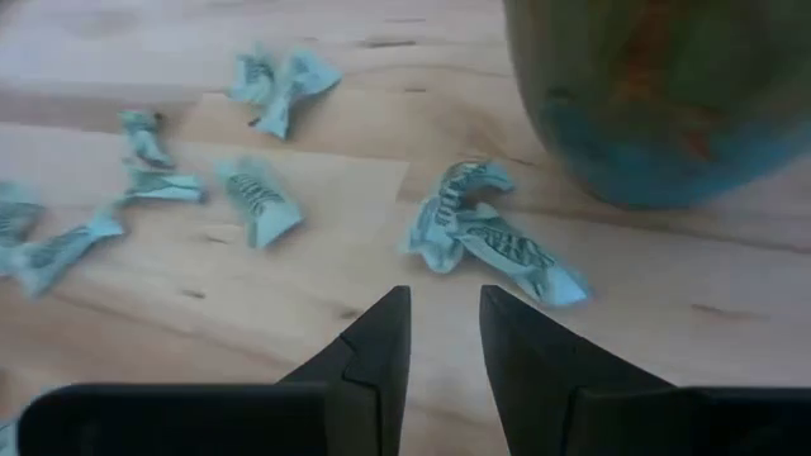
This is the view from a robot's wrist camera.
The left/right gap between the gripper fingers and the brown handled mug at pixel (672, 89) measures 5.0 cm to the right.
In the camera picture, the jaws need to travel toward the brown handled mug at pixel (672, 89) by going up.
